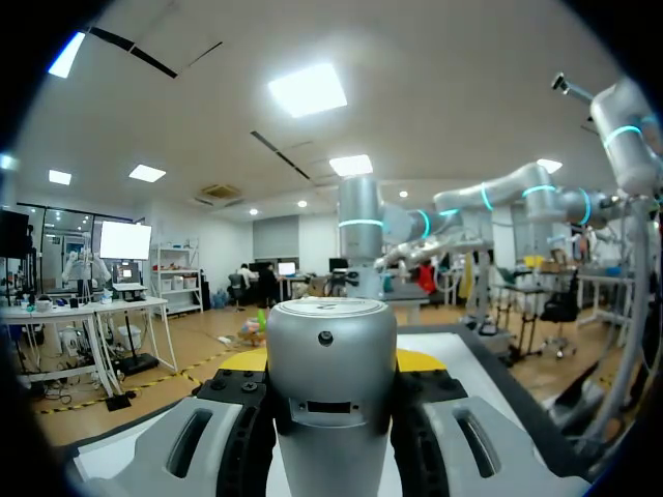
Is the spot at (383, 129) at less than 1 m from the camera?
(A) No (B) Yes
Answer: A
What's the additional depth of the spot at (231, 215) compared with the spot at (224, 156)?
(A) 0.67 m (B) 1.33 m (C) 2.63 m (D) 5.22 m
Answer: C
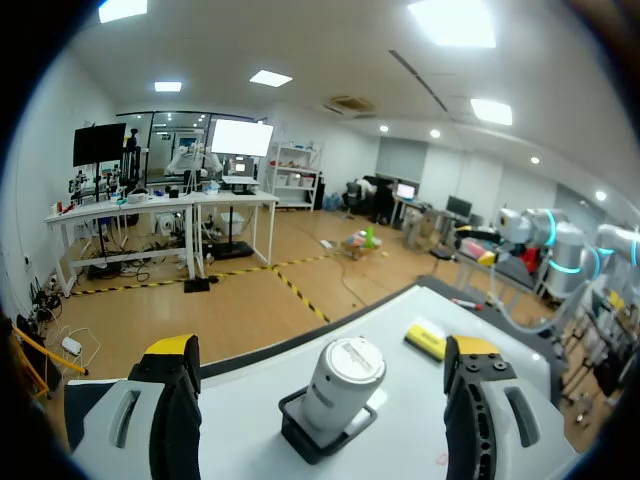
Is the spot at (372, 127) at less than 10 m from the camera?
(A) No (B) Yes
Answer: B
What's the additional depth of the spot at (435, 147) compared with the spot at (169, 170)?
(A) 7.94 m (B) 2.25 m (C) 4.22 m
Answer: B
